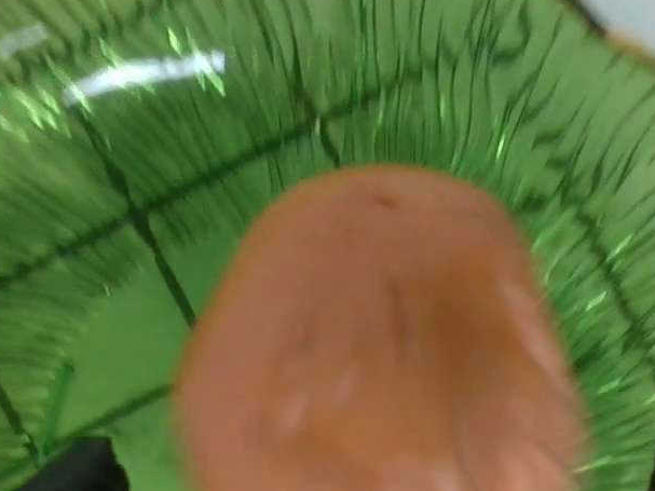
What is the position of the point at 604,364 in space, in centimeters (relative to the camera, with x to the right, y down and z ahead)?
(6.7, 2.9, 23.3)

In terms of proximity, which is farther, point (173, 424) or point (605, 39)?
point (173, 424)

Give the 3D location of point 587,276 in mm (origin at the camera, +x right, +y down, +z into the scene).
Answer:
(62, 7, 231)

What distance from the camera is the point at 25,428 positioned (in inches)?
9.12

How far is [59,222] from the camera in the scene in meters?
0.227

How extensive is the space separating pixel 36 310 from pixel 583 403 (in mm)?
132

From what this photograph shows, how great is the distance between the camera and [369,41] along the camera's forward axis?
0.219 metres

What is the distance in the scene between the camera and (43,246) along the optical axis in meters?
0.227

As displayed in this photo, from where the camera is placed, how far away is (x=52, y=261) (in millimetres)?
228

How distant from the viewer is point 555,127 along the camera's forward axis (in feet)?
0.719

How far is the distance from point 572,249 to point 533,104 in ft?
0.121

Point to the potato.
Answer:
(376, 406)

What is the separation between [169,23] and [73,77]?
25 mm

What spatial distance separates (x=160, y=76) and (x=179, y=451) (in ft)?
0.289

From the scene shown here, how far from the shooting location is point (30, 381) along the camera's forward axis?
9.06 inches

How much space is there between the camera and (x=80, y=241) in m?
0.229
